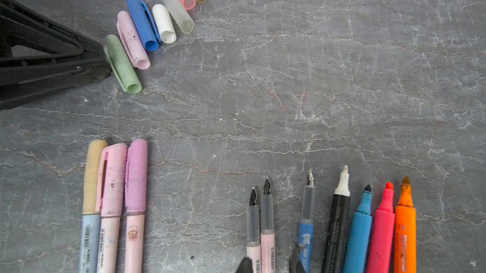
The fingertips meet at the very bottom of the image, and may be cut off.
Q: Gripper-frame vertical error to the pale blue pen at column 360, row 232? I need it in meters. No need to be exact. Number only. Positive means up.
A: -0.03
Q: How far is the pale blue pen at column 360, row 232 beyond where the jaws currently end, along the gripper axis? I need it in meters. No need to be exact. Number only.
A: 0.05
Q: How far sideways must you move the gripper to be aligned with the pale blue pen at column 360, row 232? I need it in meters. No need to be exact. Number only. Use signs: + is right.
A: 0.08
